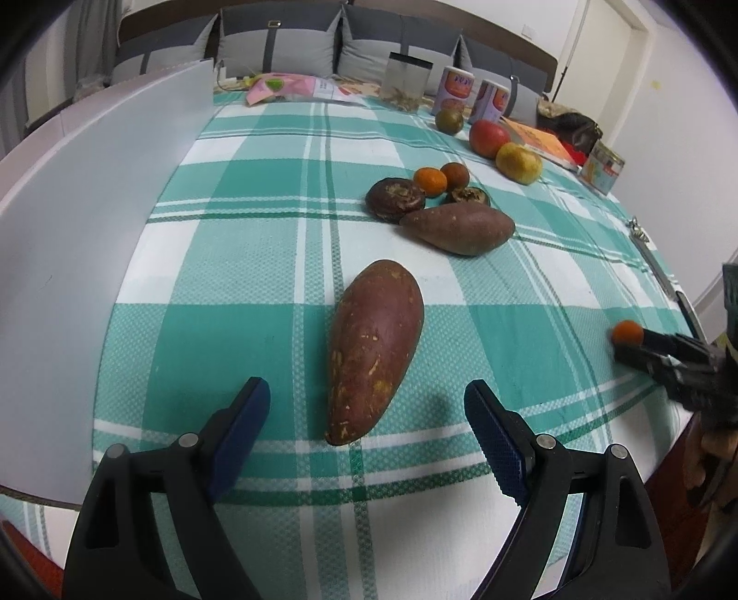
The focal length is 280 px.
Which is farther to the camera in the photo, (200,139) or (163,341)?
(200,139)

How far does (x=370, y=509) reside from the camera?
0.094m

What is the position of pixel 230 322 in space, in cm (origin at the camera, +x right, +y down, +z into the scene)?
(-6.9, 0.9, 13.4)

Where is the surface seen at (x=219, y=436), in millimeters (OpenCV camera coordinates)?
(-43, 39, 70)

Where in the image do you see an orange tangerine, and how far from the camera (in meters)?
[430,180], 0.230 meters

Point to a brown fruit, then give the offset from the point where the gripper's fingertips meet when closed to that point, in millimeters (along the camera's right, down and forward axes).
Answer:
(455, 174), offset (86, -159, 110)

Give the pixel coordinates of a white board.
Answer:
[92, 194]

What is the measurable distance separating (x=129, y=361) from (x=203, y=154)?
23.6 cm

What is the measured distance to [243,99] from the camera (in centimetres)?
38.5

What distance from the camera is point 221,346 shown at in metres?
0.125

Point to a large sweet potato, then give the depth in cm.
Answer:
(374, 346), 10.6 cm

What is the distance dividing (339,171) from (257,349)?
18.8 centimetres

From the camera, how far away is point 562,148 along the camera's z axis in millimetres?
535

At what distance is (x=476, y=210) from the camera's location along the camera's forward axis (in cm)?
17.8

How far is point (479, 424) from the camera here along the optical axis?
0.096 m

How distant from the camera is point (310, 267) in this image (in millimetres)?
165

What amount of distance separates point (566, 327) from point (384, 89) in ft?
1.677

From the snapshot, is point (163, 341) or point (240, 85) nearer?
point (163, 341)

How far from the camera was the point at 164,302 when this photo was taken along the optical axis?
132 millimetres

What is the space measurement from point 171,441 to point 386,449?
0.095 m
